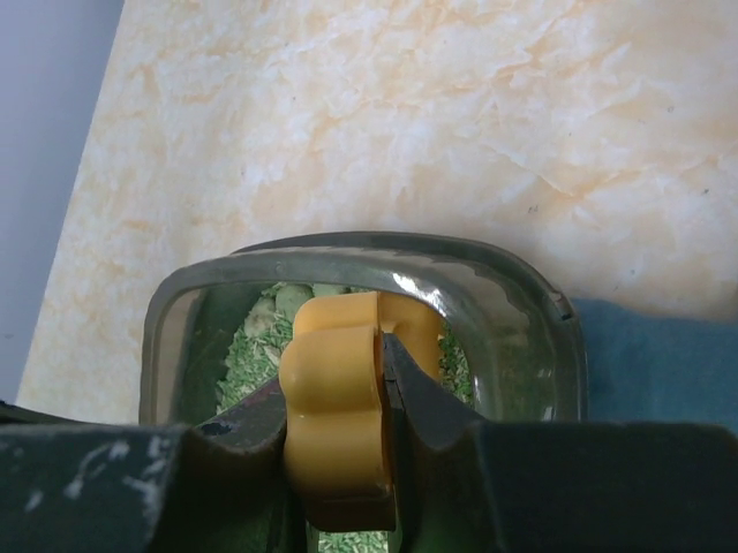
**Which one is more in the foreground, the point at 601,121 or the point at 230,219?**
The point at 601,121.

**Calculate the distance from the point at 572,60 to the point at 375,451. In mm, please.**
Roughly 289 millimetres.

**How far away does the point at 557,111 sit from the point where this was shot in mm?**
Looks like 280 millimetres.

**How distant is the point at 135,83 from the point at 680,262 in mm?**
The distance is about 567 millimetres.

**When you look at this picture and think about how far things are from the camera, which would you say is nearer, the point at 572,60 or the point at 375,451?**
The point at 375,451 is closer.

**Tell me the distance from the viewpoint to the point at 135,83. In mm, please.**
Roughly 522 millimetres from the viewpoint.

